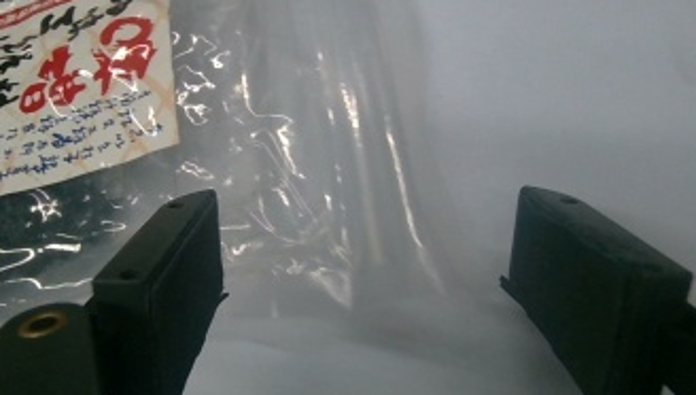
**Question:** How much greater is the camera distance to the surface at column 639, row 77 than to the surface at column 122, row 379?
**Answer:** roughly 6.1 centimeters

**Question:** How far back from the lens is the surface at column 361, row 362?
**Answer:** roughly 10.5 centimeters

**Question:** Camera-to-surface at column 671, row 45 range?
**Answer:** roughly 12.6 centimeters

